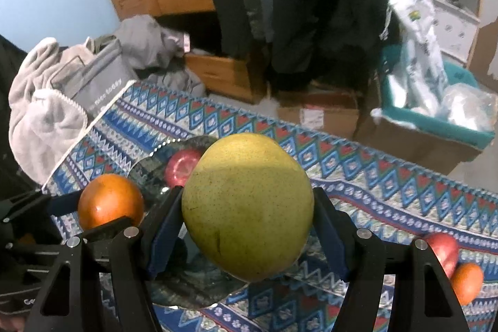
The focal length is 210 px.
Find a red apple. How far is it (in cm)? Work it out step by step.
Location: (180, 165)
Endpoints: (168, 186), (190, 148)
Size in the image = sqrt((190 - 168)^2 + (186 - 148)^2) = 44 px
True size: about 6.0 cm
Depth = focal length * true size / size in the image = 210 * 6.0 / 44 = 28.6 cm
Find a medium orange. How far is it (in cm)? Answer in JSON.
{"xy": [111, 197], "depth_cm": 13.2}
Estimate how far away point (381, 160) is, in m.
0.261
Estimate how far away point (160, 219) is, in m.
0.081
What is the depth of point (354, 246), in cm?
6.4
